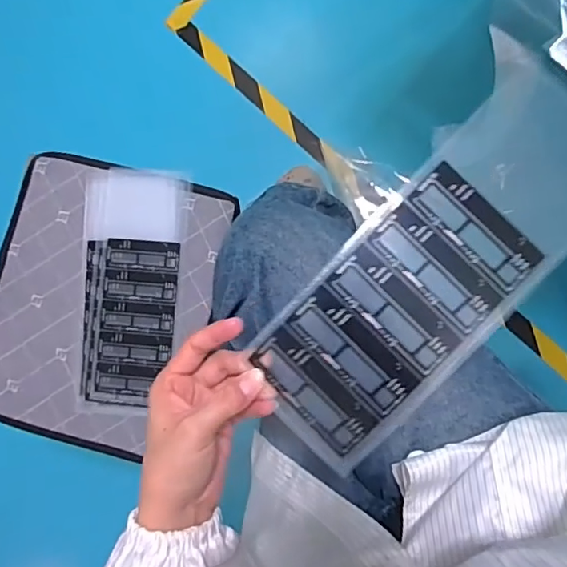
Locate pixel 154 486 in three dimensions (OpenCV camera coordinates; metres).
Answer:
(-0.081, 0.126, 0.342)

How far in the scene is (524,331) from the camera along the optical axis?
39.66 inches

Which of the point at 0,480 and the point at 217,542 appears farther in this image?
the point at 0,480

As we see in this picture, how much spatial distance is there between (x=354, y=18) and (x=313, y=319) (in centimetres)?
92.8

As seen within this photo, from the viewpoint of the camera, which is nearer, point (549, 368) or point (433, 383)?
point (433, 383)

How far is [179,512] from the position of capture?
0.348m

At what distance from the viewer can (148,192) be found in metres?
0.640

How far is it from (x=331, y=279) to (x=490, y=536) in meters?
0.219

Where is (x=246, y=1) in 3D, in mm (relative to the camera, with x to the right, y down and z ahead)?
(-75, -568, 1105)

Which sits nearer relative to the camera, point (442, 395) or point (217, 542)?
point (217, 542)

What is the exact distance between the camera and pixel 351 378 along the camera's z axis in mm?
345

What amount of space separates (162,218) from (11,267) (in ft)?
0.653

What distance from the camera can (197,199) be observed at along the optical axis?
63.7 centimetres

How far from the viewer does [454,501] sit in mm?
415

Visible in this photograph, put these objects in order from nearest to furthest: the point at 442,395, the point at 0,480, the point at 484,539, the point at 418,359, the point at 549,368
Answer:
the point at 418,359 < the point at 484,539 < the point at 442,395 < the point at 549,368 < the point at 0,480

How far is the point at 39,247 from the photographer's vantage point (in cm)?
66.4

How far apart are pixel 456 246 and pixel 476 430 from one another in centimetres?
19.2

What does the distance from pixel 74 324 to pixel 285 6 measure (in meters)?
0.801

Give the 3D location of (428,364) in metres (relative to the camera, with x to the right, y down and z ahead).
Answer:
(0.090, 0.050, 0.341)

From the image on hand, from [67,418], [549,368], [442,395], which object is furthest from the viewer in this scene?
[549,368]

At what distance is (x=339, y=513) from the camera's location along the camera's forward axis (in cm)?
46.0

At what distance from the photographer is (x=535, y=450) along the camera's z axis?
41.5cm

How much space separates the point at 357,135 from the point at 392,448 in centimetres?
71.9
